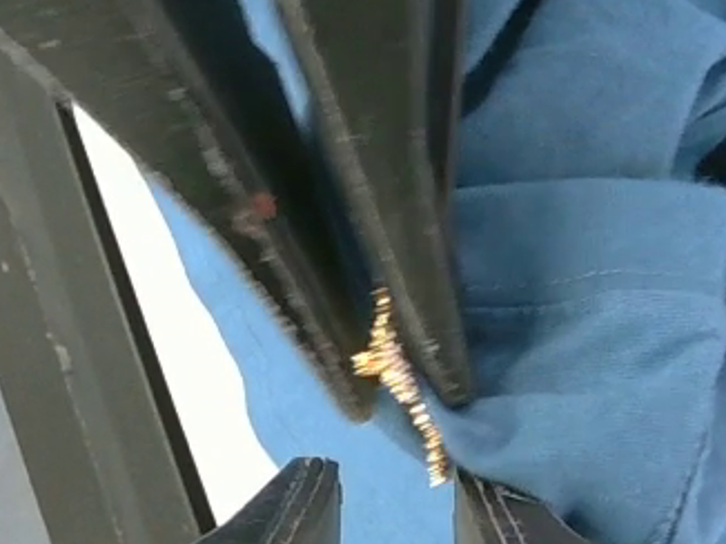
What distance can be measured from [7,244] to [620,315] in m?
0.428

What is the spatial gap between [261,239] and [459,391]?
0.037m

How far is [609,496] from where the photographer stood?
116 millimetres

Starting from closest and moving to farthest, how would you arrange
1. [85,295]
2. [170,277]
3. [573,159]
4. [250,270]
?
1. [250,270]
2. [573,159]
3. [170,277]
4. [85,295]

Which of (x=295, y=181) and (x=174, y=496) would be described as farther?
(x=174, y=496)

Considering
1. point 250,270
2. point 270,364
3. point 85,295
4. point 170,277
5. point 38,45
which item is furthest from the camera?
point 85,295

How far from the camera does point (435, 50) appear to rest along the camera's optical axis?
101mm

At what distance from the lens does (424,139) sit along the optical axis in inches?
3.97

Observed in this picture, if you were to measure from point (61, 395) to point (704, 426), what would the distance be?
0.409m

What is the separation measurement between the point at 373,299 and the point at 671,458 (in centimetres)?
4.7

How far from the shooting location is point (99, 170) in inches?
16.76

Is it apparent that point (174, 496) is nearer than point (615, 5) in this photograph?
No

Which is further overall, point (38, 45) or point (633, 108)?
point (633, 108)

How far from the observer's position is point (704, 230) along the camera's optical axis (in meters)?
0.129

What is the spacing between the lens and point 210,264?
1.242ft

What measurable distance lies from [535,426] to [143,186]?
0.318m

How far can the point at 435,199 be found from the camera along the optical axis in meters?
0.106

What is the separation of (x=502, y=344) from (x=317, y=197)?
3.7 cm

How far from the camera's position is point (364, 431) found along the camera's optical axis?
1.104ft

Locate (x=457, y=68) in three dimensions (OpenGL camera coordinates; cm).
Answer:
(1.1, 2.4, -10.5)

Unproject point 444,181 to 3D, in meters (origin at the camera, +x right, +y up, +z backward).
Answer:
(0.010, 0.011, -0.107)

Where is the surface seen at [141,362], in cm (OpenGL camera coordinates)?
(-10.6, -4.4, -42.5)

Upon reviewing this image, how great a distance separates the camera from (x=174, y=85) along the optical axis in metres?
0.094
